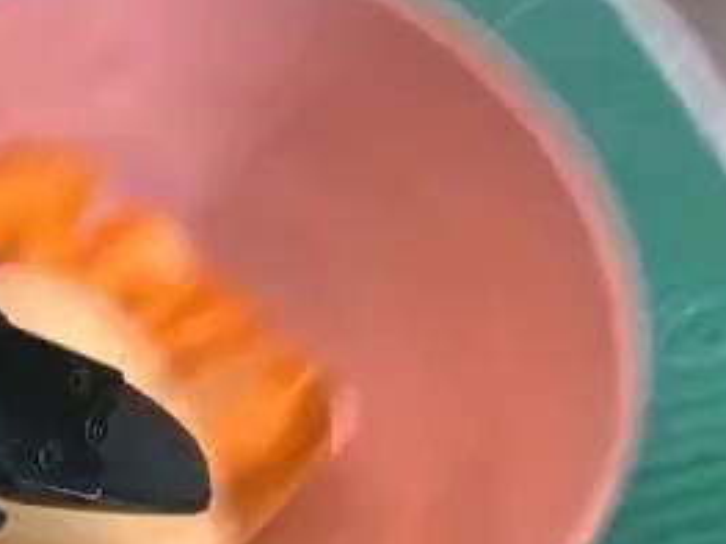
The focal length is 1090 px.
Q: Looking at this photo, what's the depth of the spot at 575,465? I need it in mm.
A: It's 205 millimetres away.
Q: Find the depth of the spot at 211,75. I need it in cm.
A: About 27.2 centimetres.
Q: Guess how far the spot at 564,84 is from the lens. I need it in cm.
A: Maybe 39.8 centimetres.
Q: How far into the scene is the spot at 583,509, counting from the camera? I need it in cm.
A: Depth: 19.2 centimetres.
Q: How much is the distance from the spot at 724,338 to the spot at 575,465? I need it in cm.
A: Around 16.0 centimetres.
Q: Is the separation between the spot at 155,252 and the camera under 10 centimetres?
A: no
